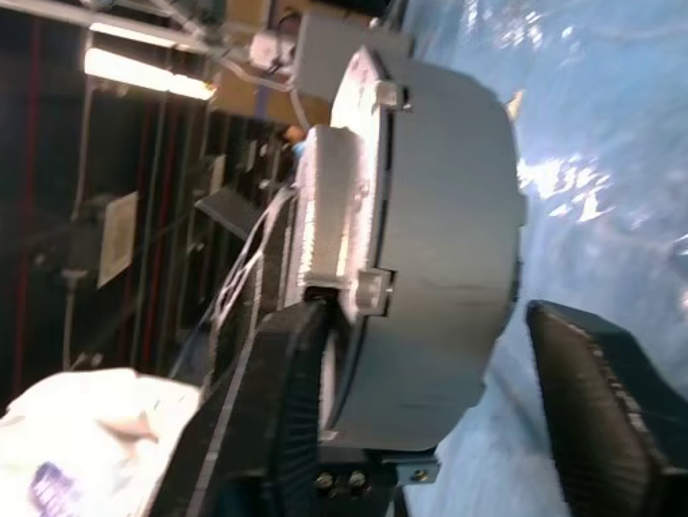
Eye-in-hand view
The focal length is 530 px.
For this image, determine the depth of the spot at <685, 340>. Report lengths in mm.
139 mm
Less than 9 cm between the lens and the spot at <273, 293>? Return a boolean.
false
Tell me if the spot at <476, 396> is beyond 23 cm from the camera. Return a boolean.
false
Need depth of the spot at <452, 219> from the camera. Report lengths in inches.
3.4 in
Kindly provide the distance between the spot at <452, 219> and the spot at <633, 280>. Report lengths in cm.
11.0 cm
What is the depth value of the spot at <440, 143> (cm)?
9.1 cm
